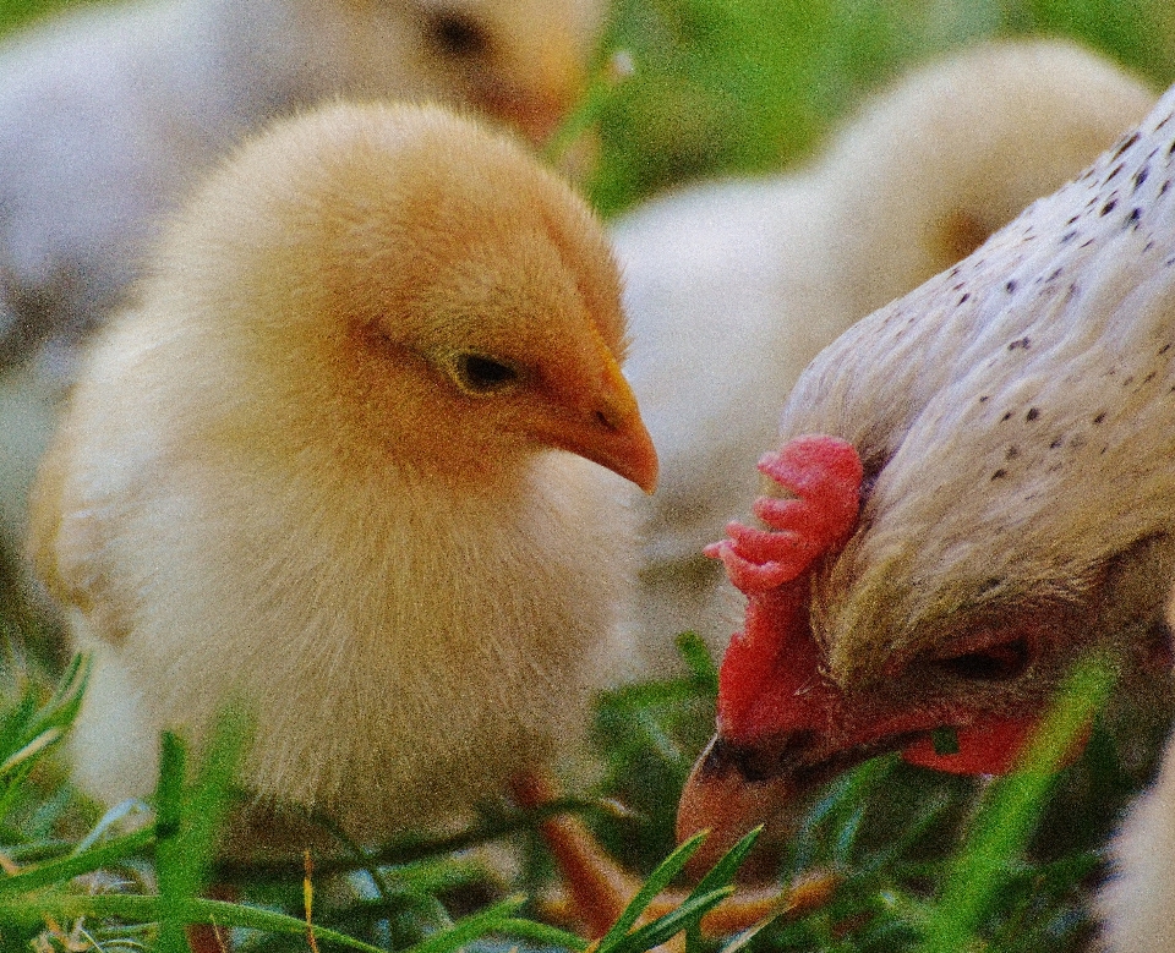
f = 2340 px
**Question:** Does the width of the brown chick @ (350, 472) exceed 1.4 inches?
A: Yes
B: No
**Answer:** A

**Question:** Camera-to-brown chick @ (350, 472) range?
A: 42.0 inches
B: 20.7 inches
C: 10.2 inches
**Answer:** C

